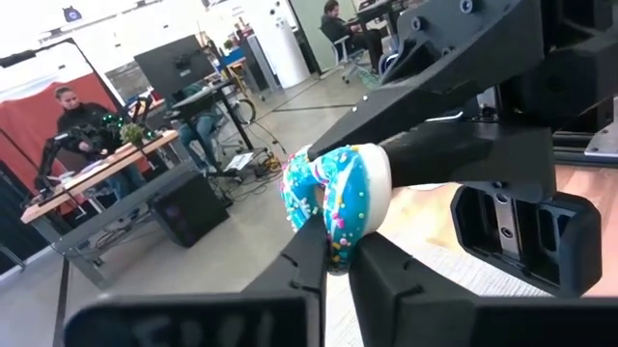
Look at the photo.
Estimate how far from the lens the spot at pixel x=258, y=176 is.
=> 3.50m.
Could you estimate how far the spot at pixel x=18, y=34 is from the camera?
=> 3.34m.
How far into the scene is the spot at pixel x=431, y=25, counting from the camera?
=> 0.15m.
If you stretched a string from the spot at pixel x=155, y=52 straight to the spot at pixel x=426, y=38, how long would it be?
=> 3.12m.
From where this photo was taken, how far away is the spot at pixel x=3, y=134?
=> 2.79m.
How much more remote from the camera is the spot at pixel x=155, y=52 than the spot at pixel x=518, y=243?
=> 2.57m.
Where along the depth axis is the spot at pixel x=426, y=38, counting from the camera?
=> 0.16m.
